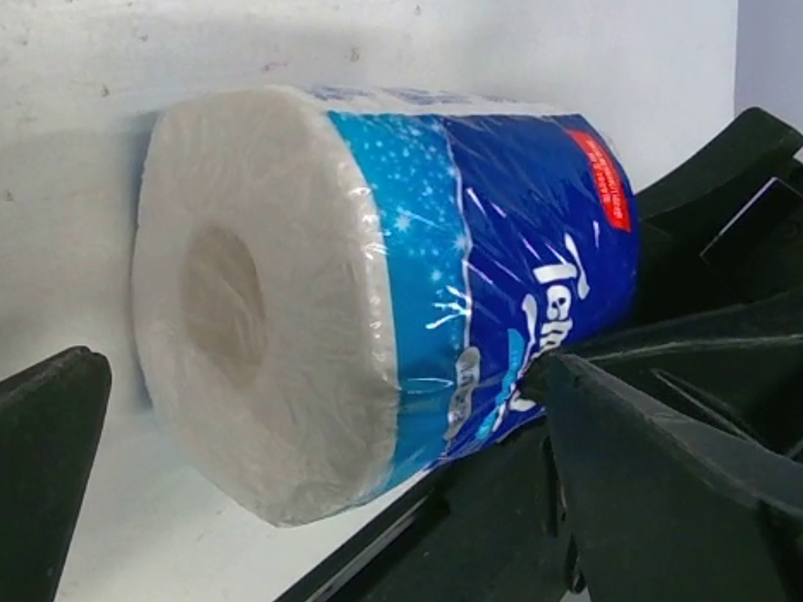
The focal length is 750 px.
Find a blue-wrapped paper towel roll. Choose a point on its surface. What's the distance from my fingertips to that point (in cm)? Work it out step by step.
Where the fingertips would meet: at (322, 367), depth ≈ 14.9 cm
Blue-wrapped paper towel roll: at (386, 243), depth ≈ 14.8 cm
Forward = object depth − fingertip depth = 14.8 − 14.9 = -0.1 cm
Right of the fingertips ≈ 1.3 cm
Down from the fingertips ≈ -2.5 cm
Straight-line distance = √(forward² + right² + down²) = √((-0.1)² + 1.3² + (-2.5)²) = 2.8 cm
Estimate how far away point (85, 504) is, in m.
0.22
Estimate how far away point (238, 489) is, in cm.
18.5
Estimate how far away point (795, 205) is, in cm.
23.6
